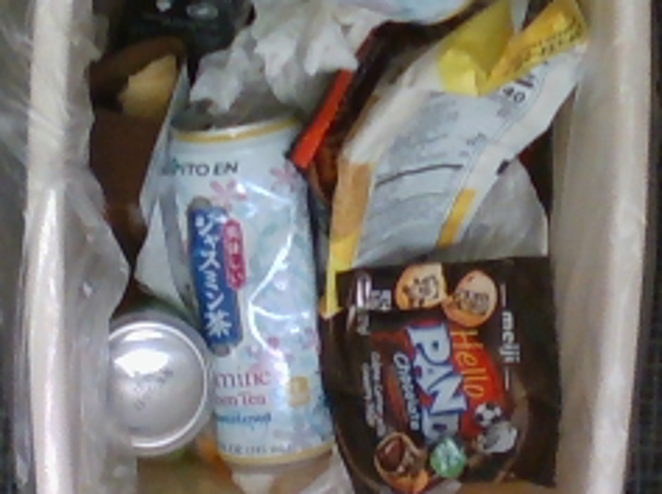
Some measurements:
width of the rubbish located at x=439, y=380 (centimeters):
9.3
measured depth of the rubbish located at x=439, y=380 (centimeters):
67.2
